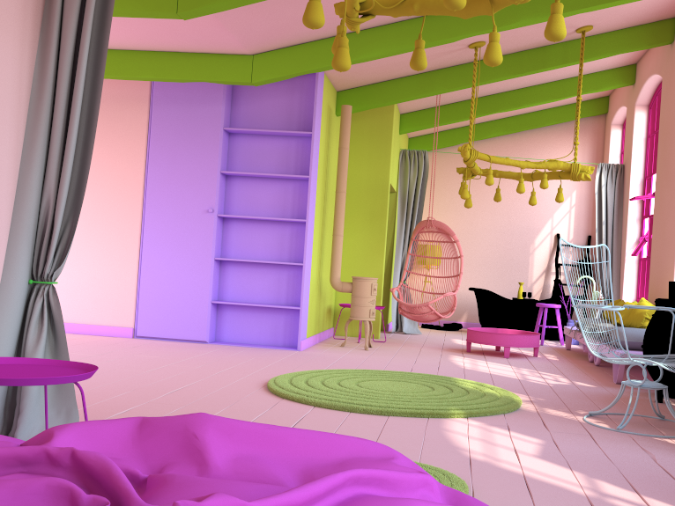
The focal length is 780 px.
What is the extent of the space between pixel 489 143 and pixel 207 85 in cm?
637

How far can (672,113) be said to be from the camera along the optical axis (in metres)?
8.86

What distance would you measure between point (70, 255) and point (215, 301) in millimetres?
1703

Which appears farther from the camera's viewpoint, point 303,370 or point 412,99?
point 412,99

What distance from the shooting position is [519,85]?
36.4ft

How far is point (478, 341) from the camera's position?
357 inches

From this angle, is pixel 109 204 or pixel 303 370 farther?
pixel 109 204

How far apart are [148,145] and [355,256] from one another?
125 inches

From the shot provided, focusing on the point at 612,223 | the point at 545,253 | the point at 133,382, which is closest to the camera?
the point at 133,382

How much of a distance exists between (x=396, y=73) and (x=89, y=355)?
15.7 ft

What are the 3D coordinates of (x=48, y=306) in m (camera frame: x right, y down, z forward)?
(-1.42, 0.27, 3.94)

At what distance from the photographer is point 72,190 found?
402 cm

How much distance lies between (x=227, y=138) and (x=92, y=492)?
721 centimetres

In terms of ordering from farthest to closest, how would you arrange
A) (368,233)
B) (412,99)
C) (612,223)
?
(612,223)
(368,233)
(412,99)

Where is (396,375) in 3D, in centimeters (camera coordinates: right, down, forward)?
(49, 102, 648)

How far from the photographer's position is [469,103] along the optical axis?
11.4 m

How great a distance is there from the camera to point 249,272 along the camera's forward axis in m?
8.69

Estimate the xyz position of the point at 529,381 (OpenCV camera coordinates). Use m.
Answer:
(1.75, 1.17, 7.02)

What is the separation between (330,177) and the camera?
9.52 meters

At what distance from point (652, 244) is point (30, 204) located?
7.68 meters

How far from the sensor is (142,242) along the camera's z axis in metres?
8.66

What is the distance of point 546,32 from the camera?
11.6ft

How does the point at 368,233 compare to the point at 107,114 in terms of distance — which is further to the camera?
the point at 368,233
